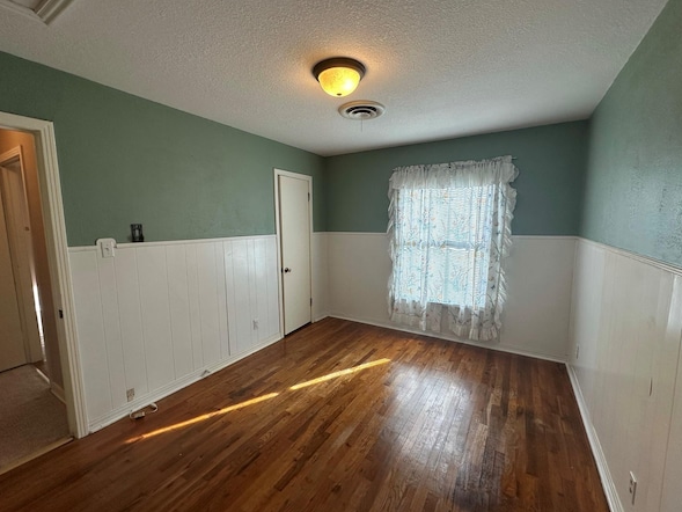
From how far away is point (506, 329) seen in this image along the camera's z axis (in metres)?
3.34

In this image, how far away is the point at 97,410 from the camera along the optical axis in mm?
2054

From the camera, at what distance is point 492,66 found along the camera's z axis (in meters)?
1.85

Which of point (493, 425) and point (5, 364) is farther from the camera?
point (5, 364)

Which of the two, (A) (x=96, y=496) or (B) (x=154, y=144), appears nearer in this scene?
(A) (x=96, y=496)

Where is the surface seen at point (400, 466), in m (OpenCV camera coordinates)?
(0.35, 1.25, 1.77)

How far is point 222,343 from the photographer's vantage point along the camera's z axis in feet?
9.73

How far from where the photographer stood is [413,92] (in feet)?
7.19

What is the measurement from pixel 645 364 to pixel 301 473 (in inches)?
69.9

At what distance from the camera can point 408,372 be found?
2.88 metres

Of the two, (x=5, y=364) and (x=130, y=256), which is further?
(x=5, y=364)

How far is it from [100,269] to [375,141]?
3.00 meters

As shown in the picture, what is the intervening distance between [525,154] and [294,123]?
2381 millimetres

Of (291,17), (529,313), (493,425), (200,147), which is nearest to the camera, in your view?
(291,17)

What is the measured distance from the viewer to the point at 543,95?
2292 mm

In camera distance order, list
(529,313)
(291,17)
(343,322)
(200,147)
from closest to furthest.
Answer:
(291,17) → (200,147) → (529,313) → (343,322)

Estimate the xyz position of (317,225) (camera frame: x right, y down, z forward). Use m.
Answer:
(-0.35, -0.45, 4.31)

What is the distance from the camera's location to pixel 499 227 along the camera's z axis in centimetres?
319

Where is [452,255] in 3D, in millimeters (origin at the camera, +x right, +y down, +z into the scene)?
(1286, -7, 3474)

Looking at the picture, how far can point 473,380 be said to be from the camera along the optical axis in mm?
2741

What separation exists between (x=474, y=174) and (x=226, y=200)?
264 centimetres

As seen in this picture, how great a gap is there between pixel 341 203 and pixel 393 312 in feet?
5.62

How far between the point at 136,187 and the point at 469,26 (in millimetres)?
2400
